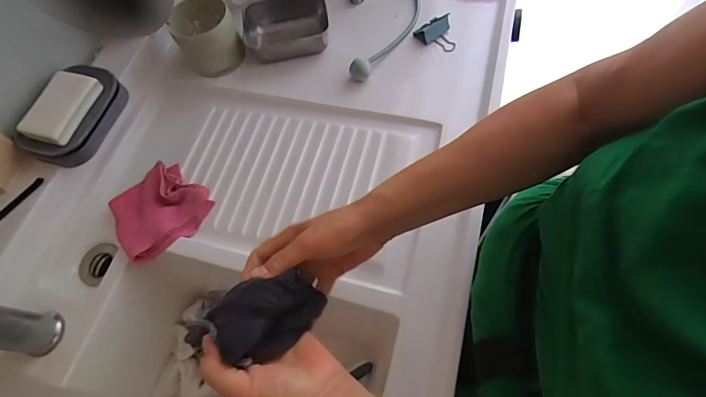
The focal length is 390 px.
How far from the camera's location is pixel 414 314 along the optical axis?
462 millimetres

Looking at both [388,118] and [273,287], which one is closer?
[273,287]

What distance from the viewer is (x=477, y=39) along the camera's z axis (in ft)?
2.134

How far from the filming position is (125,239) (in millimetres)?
518

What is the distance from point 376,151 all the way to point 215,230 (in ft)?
0.827

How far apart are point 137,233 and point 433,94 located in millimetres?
507

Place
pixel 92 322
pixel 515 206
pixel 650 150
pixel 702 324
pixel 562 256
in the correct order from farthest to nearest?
pixel 92 322 → pixel 515 206 → pixel 562 256 → pixel 650 150 → pixel 702 324

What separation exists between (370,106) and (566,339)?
53.2cm

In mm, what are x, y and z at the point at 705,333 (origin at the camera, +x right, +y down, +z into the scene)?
(150, 58, 167)

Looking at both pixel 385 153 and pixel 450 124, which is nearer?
pixel 385 153

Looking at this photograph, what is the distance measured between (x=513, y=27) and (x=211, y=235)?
2.356ft

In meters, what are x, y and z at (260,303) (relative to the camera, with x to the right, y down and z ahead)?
(-0.076, 0.086, 0.321)

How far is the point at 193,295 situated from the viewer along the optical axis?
0.631 metres

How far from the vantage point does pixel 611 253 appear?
221mm

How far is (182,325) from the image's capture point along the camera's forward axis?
0.622m

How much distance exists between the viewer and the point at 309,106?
1.991ft

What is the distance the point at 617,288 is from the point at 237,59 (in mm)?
583

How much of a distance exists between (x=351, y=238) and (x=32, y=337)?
0.402m

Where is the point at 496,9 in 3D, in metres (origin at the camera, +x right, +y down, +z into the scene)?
(0.250, -0.329, 0.683)

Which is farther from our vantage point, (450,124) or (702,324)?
(450,124)

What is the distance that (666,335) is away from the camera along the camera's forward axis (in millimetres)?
181

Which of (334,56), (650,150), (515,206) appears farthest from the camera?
(334,56)

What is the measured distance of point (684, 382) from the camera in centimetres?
16.8
